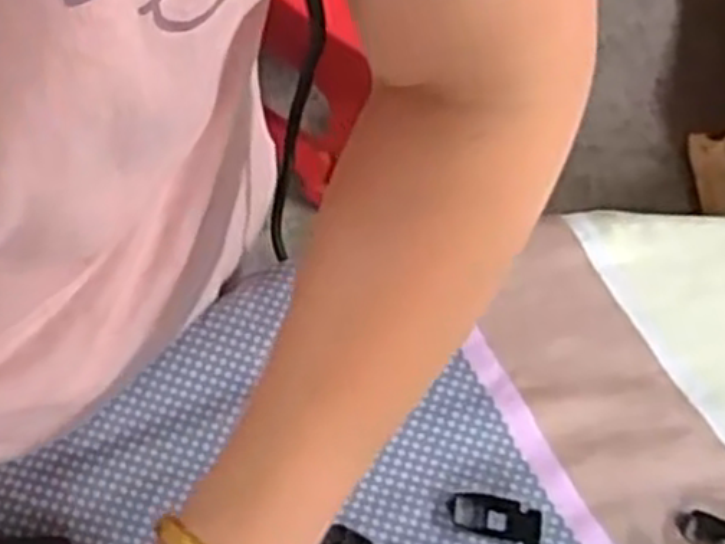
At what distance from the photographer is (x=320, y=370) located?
14.03 inches

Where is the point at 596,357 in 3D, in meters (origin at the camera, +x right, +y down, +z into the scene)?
(0.107, 0.040, 0.520)

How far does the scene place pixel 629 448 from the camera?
1.679 feet

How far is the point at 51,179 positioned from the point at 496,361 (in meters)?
0.31

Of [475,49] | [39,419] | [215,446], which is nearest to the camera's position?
[475,49]

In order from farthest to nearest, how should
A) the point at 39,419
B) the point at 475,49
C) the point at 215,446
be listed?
the point at 215,446
the point at 39,419
the point at 475,49

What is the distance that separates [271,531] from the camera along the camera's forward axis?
36.7 cm

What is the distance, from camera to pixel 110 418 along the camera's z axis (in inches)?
18.22

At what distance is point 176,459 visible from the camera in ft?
1.52

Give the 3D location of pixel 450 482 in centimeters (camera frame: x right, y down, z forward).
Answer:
(3.6, 9.8, 49.3)

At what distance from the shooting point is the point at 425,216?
1.107ft

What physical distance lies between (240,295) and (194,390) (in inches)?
2.12

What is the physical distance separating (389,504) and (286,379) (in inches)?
5.61

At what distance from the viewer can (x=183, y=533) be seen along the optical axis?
37.5 cm

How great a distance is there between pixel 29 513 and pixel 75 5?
0.31 m

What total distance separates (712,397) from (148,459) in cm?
27.4

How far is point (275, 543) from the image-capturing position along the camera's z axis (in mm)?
369

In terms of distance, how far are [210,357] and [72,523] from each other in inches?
3.99

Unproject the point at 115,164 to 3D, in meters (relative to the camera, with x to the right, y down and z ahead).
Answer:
(-0.066, -0.028, 0.252)

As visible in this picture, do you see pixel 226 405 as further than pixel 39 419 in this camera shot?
Yes

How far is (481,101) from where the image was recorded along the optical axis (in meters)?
0.33
